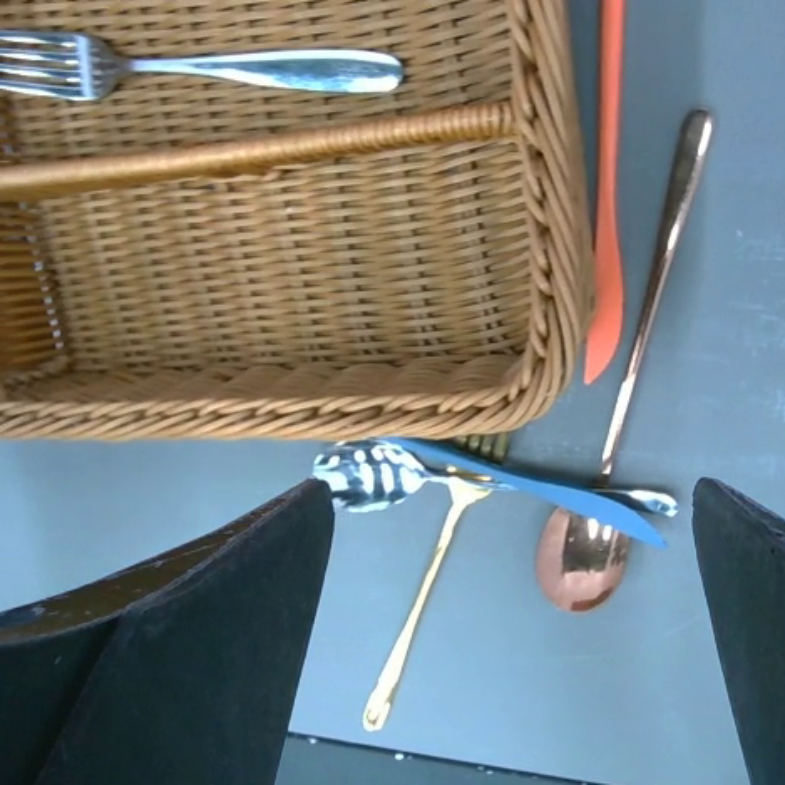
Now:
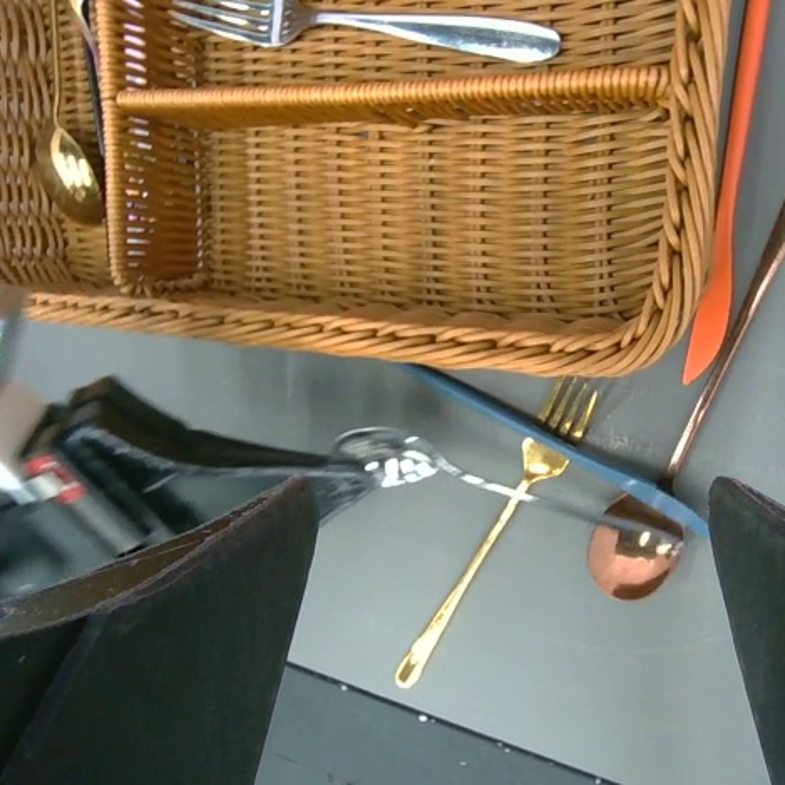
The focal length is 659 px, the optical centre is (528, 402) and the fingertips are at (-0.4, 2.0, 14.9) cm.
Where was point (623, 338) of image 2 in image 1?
[510, 391]
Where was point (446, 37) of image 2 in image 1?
[278, 75]
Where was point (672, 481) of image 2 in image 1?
[606, 482]
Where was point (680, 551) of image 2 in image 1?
[627, 552]
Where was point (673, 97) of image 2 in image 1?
[520, 134]
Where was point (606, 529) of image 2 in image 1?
[549, 544]
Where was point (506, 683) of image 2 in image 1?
[477, 708]
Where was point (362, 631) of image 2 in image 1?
[320, 683]
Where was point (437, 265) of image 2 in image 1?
[315, 318]
